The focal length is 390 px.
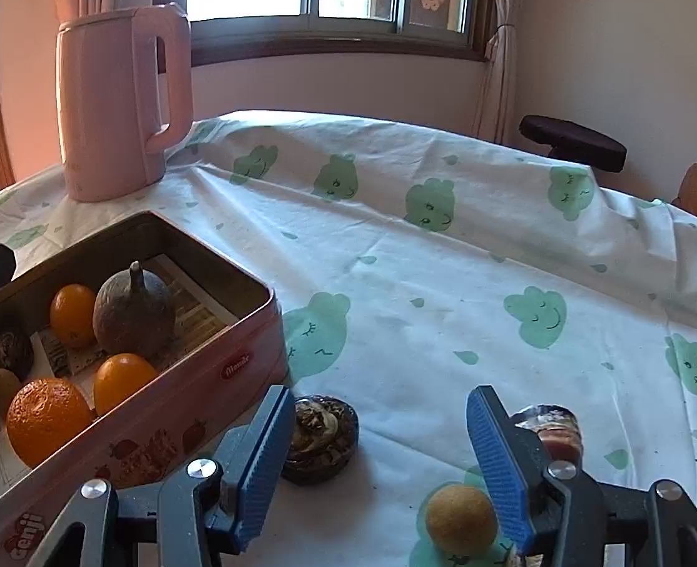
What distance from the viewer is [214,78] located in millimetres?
1044

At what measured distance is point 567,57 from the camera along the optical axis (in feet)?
5.68

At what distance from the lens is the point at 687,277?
0.728 feet

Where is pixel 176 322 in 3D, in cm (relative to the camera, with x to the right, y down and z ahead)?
(-10.4, 2.3, 21.5)

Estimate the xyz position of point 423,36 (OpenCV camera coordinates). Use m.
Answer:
(0.354, -1.247, 1.621)

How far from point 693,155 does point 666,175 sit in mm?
231

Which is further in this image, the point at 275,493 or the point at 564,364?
the point at 564,364

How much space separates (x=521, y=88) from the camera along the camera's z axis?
2.03 m

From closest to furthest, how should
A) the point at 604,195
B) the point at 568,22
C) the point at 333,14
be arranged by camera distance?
the point at 604,195
the point at 333,14
the point at 568,22

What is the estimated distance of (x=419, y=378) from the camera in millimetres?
187

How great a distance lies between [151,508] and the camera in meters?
0.06

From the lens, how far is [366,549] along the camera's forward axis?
0.390 feet

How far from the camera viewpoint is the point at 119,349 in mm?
168

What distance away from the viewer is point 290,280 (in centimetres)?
24.5

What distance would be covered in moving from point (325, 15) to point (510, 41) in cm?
115.7

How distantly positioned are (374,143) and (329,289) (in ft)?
0.59

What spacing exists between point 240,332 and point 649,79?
2435 mm

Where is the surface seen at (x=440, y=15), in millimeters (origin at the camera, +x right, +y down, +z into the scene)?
(472, -1476, 1690)

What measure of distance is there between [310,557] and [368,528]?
0.084 feet

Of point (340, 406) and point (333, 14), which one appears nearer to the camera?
point (340, 406)

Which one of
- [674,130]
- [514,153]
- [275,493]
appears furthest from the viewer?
[674,130]

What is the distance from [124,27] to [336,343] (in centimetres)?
37.8

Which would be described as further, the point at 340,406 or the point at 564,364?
the point at 564,364
